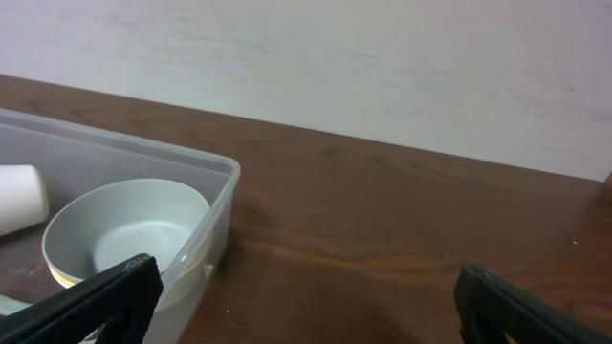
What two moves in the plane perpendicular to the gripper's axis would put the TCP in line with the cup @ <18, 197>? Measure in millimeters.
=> Aligning the claw with the cup @ <18, 197> in the gripper's frame takes 256 millimeters to the left and 65 millimeters down.
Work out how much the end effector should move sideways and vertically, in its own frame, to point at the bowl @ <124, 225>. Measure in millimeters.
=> In the gripper's own frame, pointing the fingers straight at the bowl @ <124, 225> calls for a shift of 168 millimeters to the left and 95 millimeters down.
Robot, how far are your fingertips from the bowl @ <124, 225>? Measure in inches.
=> roughly 10.1 inches
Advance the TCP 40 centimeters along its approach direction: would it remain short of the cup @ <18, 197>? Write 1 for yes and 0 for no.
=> 0
